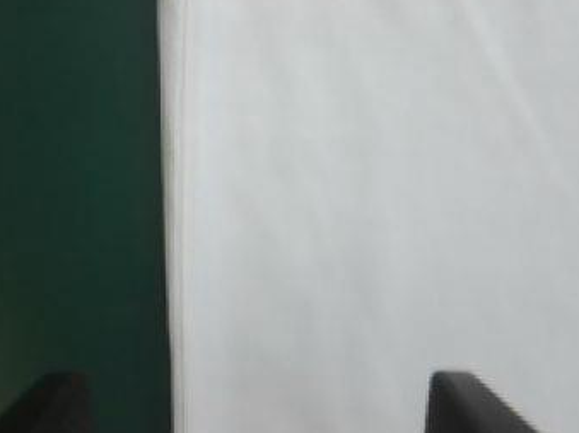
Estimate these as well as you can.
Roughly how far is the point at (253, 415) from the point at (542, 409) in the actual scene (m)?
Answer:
about 0.072 meters
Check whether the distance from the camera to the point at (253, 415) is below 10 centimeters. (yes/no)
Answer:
no
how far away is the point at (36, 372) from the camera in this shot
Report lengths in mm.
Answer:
about 213 millimeters
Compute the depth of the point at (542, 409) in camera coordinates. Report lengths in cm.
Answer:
about 21.5 centimeters
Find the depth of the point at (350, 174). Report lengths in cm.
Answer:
about 21.9 centimeters
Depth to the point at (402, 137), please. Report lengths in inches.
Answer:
about 8.7 inches
